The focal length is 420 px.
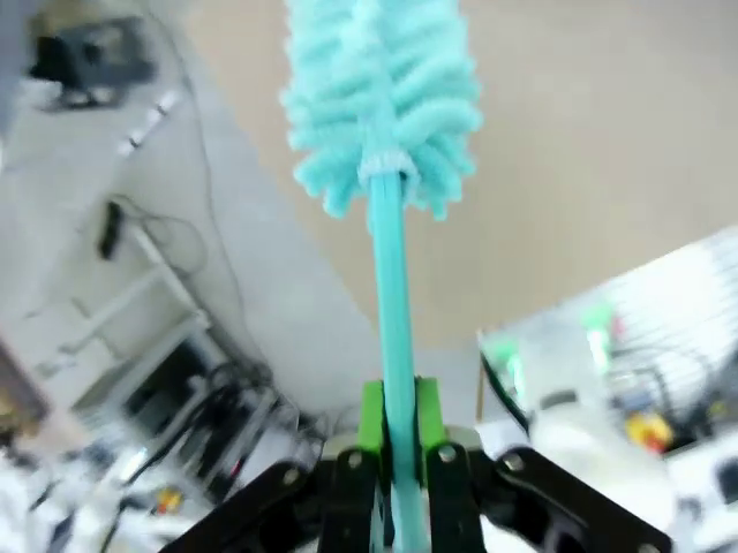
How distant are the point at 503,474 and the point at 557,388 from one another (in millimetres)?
506

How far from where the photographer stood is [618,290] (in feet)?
2.03

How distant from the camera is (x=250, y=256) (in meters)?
1.67

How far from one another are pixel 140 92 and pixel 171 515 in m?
1.78

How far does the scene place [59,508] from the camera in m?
1.34

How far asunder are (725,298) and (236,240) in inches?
63.99

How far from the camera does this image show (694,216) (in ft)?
1.32

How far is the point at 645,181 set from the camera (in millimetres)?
405

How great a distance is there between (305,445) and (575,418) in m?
1.80

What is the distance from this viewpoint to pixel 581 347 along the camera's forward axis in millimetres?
601

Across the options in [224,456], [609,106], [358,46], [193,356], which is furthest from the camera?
[193,356]

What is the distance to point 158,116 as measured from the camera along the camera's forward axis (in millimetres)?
1468

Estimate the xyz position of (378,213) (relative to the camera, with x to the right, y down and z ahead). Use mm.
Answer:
(1, -21, 125)

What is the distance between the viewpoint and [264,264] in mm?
1665

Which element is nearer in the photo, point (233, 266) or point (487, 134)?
point (487, 134)

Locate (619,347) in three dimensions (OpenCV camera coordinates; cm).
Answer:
(43.2, 11.3, 64.5)

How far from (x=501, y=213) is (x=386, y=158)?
38.1 centimetres

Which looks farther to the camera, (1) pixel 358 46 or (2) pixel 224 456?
(2) pixel 224 456

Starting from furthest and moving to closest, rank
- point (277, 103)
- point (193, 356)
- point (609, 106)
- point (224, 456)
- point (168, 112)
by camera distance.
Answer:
point (193, 356)
point (224, 456)
point (168, 112)
point (277, 103)
point (609, 106)

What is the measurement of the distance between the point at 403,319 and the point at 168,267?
1937 mm

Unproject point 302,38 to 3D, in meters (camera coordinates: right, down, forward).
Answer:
(-0.025, -0.086, 0.128)

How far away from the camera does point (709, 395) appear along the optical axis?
2.082 ft

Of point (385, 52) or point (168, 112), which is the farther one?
point (168, 112)
